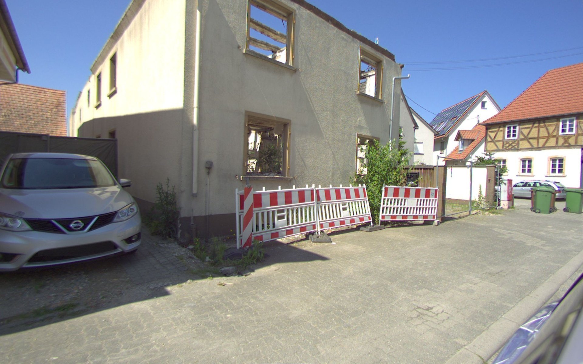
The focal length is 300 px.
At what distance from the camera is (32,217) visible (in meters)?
3.43

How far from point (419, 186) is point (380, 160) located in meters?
2.11

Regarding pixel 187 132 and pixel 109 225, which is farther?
pixel 187 132

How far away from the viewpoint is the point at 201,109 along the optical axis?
18.5ft

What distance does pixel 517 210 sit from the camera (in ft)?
44.1

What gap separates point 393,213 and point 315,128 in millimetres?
3246

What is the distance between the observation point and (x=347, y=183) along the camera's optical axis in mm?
8837

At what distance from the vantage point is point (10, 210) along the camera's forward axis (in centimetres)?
345

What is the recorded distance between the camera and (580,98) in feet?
76.0

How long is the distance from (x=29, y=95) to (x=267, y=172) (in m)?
35.7

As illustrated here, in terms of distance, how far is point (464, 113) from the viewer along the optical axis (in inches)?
1550

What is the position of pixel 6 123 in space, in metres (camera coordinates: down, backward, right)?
(-4.99, -28.09, -26.20)

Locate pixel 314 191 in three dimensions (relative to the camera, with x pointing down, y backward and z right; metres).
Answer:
(0.27, -6.59, 0.59)

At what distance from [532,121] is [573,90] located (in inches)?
133

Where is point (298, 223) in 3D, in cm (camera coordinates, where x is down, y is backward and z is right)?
(105, -731, 25)

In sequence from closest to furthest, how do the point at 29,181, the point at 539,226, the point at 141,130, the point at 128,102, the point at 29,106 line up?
the point at 29,181 → the point at 141,130 → the point at 128,102 → the point at 539,226 → the point at 29,106

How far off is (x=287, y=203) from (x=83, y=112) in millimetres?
15511

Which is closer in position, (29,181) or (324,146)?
(29,181)

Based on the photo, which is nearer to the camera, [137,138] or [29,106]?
[137,138]

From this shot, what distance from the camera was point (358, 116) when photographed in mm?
9107

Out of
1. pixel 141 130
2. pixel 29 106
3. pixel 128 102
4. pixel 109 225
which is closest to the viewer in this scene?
pixel 109 225

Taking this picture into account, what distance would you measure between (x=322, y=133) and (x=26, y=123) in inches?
1329

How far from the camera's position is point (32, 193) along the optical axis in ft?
12.8
